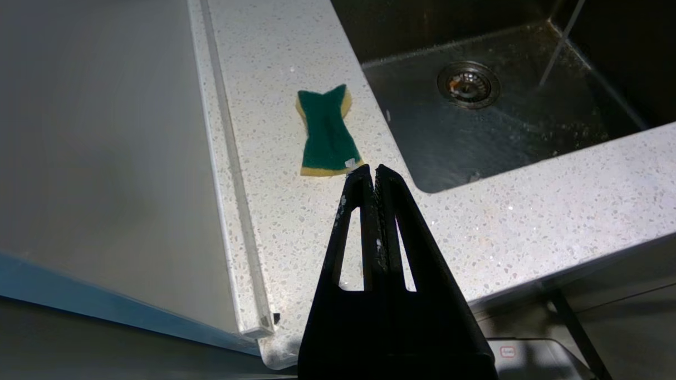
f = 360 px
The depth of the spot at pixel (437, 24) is 660 mm.
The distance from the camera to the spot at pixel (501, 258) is 304 mm.
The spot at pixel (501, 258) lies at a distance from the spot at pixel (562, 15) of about 647 mm.
